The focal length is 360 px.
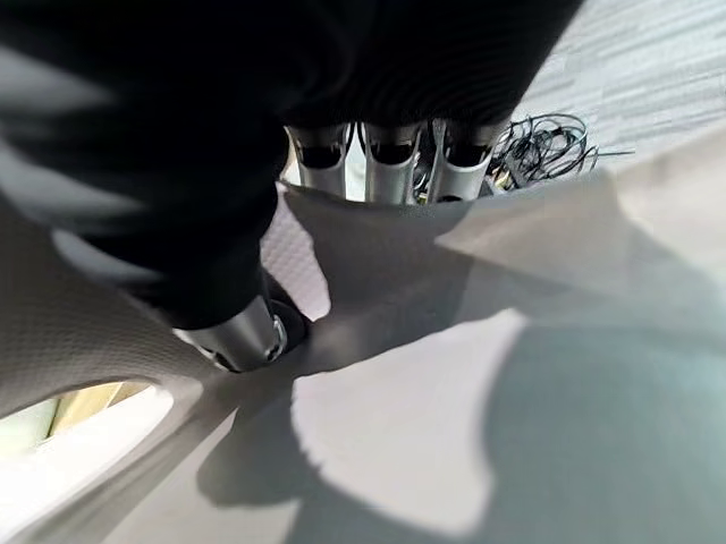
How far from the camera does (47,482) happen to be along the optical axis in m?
0.109

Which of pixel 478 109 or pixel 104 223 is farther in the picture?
pixel 478 109

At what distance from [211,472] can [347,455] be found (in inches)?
1.52

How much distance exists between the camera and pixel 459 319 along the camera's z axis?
0.376 ft

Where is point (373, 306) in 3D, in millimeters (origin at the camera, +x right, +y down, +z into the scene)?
(10, 6, 122)

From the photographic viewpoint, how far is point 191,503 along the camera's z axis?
3.69 inches

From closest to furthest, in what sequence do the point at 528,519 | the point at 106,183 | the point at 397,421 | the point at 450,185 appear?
the point at 106,183, the point at 528,519, the point at 397,421, the point at 450,185

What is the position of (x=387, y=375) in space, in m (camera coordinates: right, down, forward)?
(0.012, 0.026, 0.108)

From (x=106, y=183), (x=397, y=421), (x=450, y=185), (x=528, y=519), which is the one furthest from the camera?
(x=450, y=185)

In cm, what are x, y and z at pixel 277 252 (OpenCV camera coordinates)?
(-2.0, -1.1, 10.6)

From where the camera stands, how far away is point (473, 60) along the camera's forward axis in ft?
0.211

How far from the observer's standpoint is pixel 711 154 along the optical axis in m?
0.117

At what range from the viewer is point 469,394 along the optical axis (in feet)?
0.317

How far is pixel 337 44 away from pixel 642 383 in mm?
101

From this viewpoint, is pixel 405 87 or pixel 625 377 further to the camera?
pixel 625 377

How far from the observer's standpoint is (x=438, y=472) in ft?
0.278

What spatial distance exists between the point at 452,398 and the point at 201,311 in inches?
2.66

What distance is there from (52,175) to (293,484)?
0.269ft

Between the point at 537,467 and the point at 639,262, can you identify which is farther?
the point at 639,262

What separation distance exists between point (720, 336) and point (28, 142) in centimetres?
14.8

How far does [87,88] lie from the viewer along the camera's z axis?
41 mm

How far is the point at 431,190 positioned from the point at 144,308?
101 mm

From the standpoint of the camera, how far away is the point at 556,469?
0.263 ft
